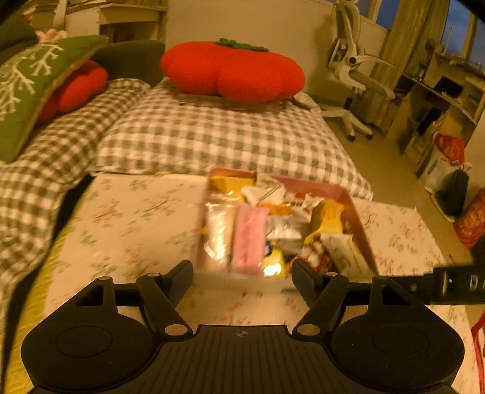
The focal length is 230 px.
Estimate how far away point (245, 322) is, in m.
0.253
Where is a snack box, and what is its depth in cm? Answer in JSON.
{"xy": [224, 279], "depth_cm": 25.4}
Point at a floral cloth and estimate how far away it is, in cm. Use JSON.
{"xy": [133, 226], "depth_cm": 31.2}
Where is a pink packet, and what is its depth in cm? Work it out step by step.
Pixel: (250, 237)
Opposite edges: (245, 273), (253, 207)
Span in pixels = √((253 - 245)² + (273 - 207)²) = 66 px
Real span ≈ 8.3 cm
Distance from the camera = focal length · real span / span in pixels = 230 · 8.3 / 66 = 28.9 cm
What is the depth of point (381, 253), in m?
0.363
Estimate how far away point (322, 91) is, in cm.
196.3
